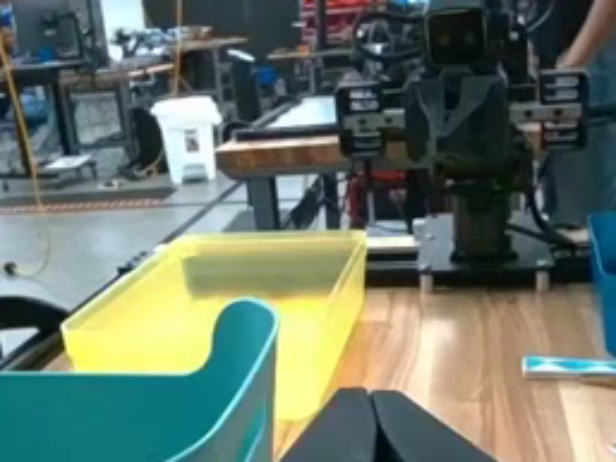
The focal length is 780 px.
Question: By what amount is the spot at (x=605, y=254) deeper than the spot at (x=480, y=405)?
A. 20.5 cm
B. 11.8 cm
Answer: A

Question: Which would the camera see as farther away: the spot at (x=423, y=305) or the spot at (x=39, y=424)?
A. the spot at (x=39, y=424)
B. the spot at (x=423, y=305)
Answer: B

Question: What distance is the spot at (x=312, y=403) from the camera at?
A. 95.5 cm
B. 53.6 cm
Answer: B

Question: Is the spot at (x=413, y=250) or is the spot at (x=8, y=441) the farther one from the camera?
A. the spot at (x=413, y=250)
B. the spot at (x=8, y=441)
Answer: A

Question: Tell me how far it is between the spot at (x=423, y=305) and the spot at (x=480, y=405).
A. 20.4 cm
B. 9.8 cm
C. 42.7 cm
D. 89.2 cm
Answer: A

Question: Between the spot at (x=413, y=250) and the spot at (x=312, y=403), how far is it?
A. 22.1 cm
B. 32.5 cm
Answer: B

